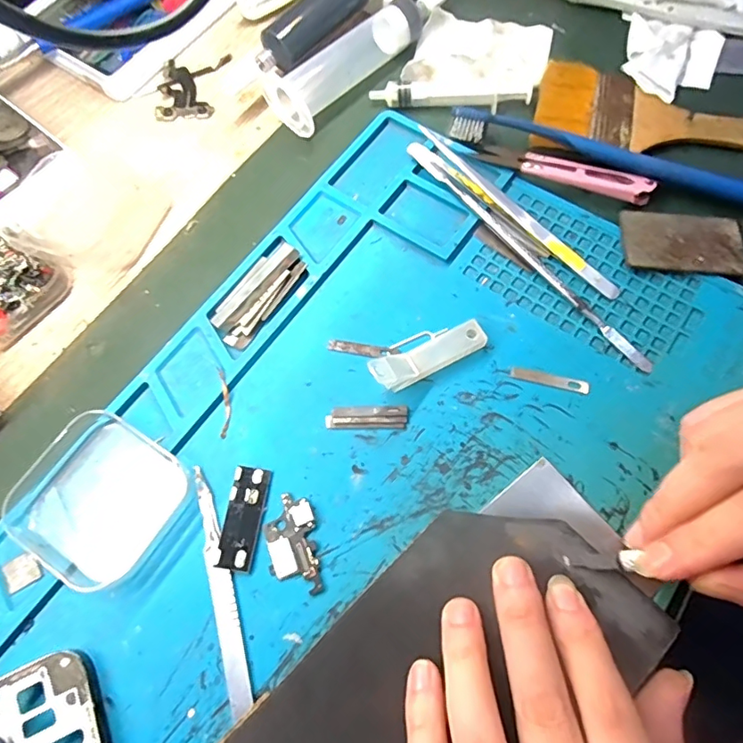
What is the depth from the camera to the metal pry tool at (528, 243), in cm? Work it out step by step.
Edge pixels: (414, 142), (652, 369)
Physical span parallel to the image plane ≈ 17.0 cm
Span in the image = √((652 - 414)² + (369 - 142)²) = 329 px
Focal length ≈ 510 px
Distance from the camera = focal length · physical span / span in the image = 510 · 17.0 / 329 = 26.4 cm
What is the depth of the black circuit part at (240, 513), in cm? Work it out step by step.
Edge pixels: (255, 467), (231, 571)
Physical span parallel to the image plane ≈ 4.7 cm
Span in the image = √((255 - 231)² + (571 - 467)²) = 107 px
Distance from the camera = focal length · physical span / span in the image = 510 · 4.7 / 107 = 22.4 cm
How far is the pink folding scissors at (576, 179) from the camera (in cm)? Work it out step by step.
Edge pixels: (484, 148), (651, 194)
Physical span parallel to the image plane ≈ 9.4 cm
Span in the image = √((651 - 484)² + (194 - 148)²) = 173 px
Distance from the camera = focal length · physical span / span in the image = 510 · 9.4 / 173 = 27.7 cm
